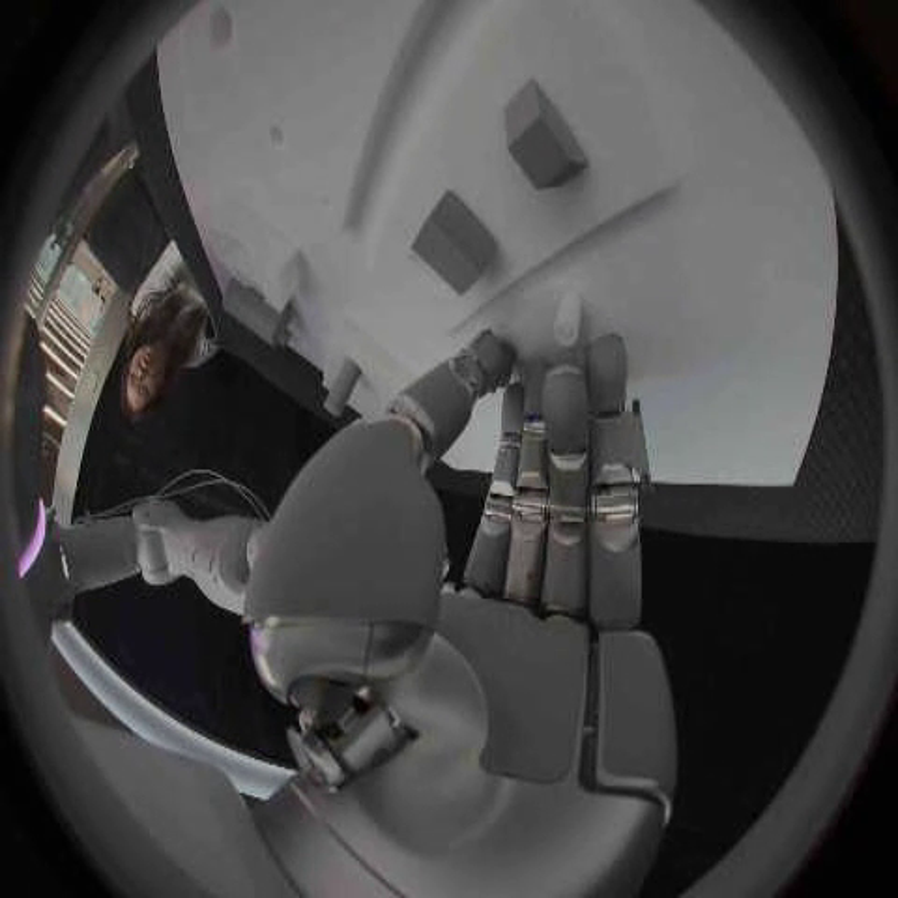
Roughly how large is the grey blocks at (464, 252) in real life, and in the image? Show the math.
Real size ≈ 2.2 cm
Opposite edges: (428, 216), (485, 273)
Apparent size = √((485 - 428)² + (273 - 216)²) = 81 px
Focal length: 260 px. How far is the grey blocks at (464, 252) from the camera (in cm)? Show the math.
Depth = focal length × real size / apparent size = 260 × 2.2 / 81 = 7.1 cm
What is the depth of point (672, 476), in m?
0.140
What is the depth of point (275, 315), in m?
0.170
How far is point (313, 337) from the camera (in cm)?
21.2
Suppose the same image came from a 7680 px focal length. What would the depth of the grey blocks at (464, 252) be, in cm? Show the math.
Depth = focal length × real size / apparent size = 7680 × 2.2 / 81 = 208.6 cm
